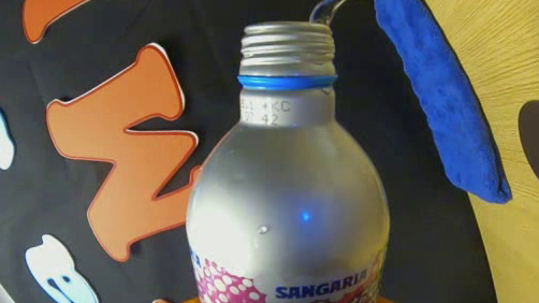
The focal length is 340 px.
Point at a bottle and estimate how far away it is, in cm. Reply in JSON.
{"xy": [289, 200], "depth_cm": 8.3}
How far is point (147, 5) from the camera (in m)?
0.55
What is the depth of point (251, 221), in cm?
8.2
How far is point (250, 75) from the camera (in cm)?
9.0
